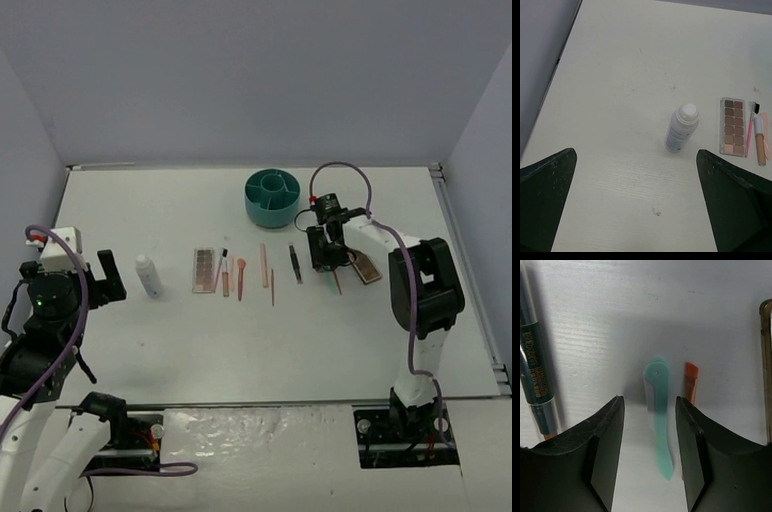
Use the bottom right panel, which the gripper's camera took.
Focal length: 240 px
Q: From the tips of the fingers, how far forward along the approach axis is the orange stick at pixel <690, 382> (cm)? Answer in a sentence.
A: The gripper's remaining advance to be level with the orange stick at pixel <690, 382> is 1.1 centimetres.
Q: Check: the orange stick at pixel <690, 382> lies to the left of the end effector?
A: Nope.
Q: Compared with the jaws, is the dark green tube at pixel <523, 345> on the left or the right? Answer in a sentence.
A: Measured against the claw, the dark green tube at pixel <523, 345> lies left.
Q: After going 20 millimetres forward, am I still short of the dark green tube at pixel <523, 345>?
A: Nope.
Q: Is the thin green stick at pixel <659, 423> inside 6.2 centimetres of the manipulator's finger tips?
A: Yep.
